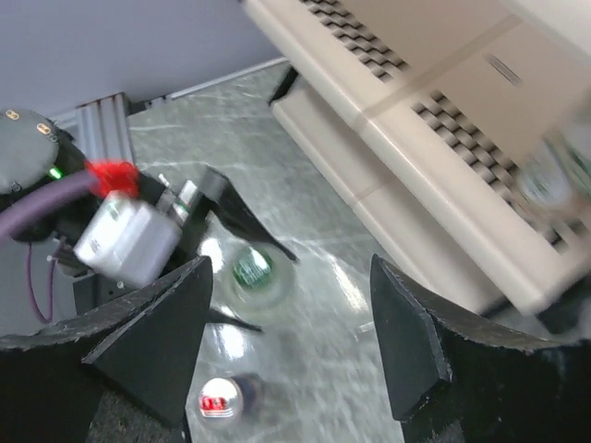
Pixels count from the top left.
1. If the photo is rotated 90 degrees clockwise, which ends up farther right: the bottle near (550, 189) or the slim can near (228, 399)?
the bottle
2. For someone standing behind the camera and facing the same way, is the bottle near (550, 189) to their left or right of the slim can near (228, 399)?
right
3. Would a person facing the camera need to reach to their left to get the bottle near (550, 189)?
yes
